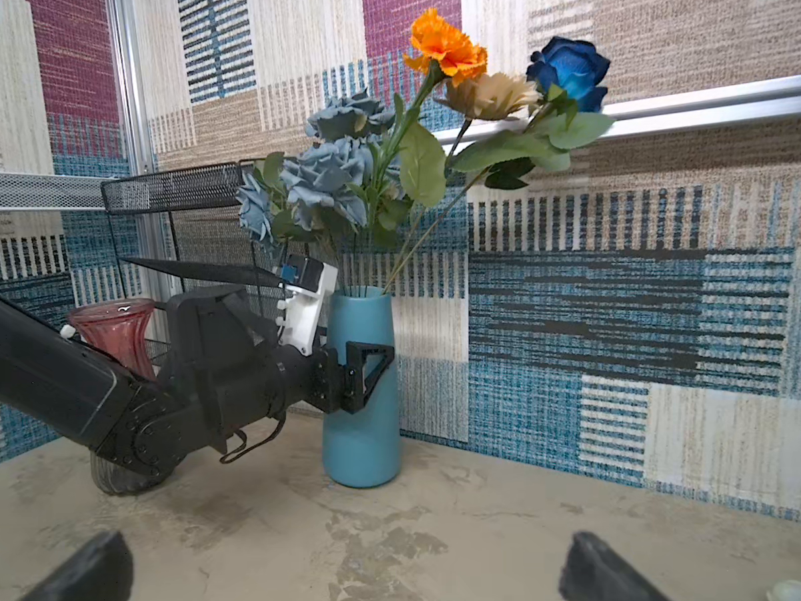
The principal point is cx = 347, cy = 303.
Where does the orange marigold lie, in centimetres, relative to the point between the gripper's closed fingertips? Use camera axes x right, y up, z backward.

(8.0, 25.8, -28.2)

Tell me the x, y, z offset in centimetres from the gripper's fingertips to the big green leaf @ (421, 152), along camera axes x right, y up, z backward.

(7.6, 19.2, -34.8)

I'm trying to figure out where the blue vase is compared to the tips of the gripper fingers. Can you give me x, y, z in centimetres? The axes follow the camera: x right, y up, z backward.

(1.7, -8.9, -42.7)

